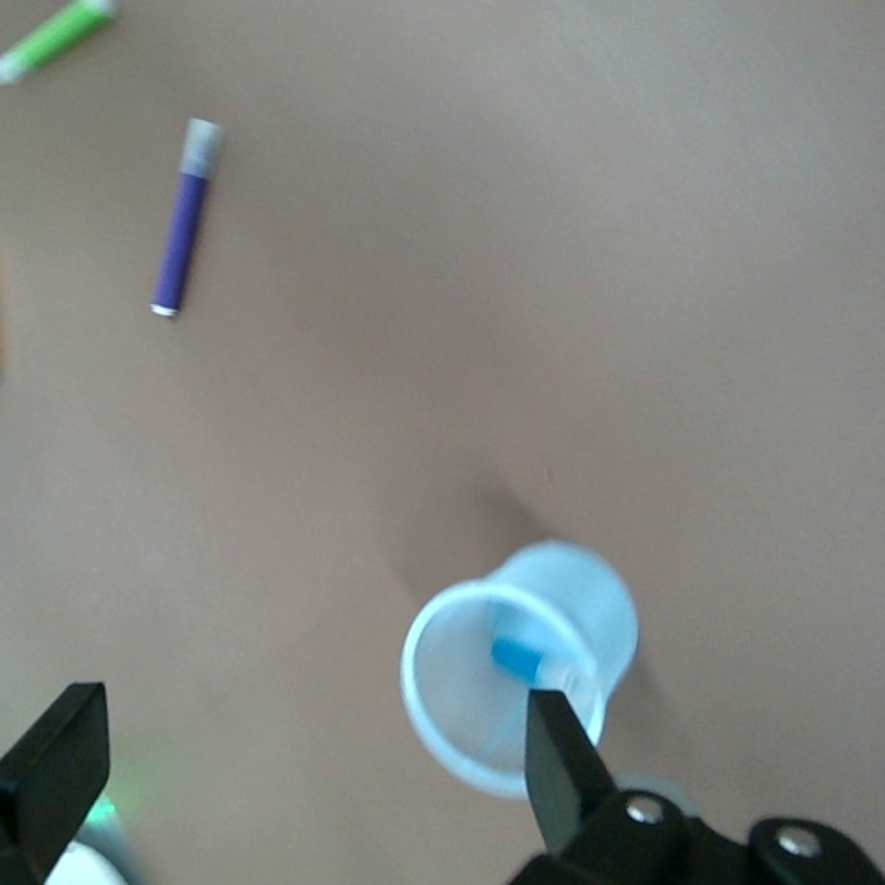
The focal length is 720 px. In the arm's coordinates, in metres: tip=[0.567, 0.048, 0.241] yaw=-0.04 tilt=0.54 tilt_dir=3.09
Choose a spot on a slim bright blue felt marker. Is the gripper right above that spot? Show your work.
Slim bright blue felt marker: pixel (205, 137)
Spot straight below the gripper: (583, 512)
Gap right in the picture ≈ -0.250 m
Gap up in the picture ≈ 0.230 m
Picture right, in the arm's axes = (cos(yaw), sin(yaw)) = (cos(-0.04), sin(-0.04)) = (0.999, -0.040)
Picture up, in the arm's axes = (-sin(yaw), cos(yaw)) = (0.040, 0.999)
Move = gap right × picture right + gap up × picture up = -0.250 × (0.999, -0.040) + 0.230 × (0.040, 0.999) = (-0.241, 0.240) m
New position = tip + move = (0.567, 0.048) + (-0.241, 0.240) = (0.326, 0.288) m
Distance to move = √((-0.241)² + 0.240²) = 0.340 m
Lined up (within 0.02 m)? 0.340 ≥ 0.02, so no
